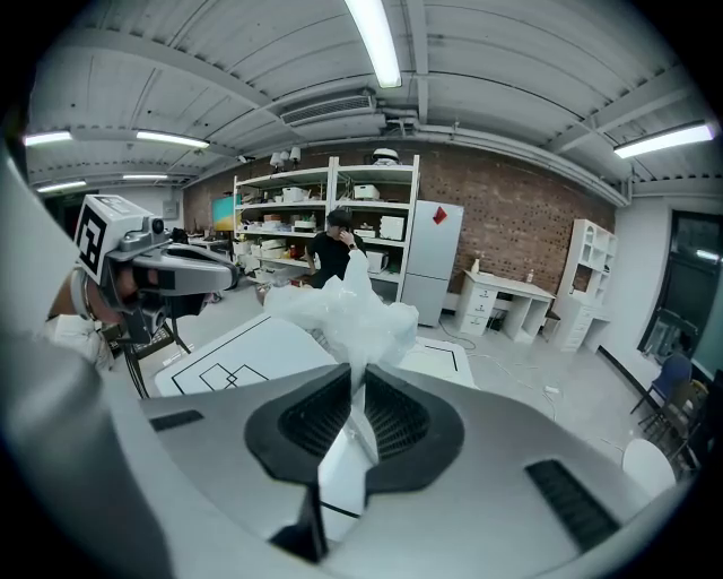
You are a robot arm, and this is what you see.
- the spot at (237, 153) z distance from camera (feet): 9.5
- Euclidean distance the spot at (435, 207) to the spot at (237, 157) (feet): 14.7
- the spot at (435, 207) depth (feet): 5.6
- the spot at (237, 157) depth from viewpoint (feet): 9.6
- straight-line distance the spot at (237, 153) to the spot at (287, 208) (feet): 7.7
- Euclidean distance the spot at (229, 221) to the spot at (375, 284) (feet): 11.0
